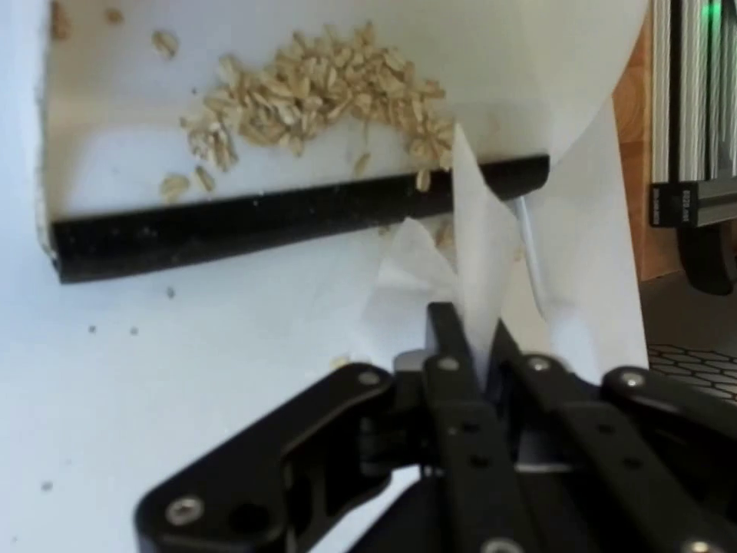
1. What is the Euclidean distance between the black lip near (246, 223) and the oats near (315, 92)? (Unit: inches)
1.8 in
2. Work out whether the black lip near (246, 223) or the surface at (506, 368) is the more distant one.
the black lip near (246, 223)
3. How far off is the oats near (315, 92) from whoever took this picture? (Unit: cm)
16.9 cm
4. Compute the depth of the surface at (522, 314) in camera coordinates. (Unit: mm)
259 mm
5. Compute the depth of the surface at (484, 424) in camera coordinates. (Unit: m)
0.099 m
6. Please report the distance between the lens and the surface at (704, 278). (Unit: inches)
20.4 in
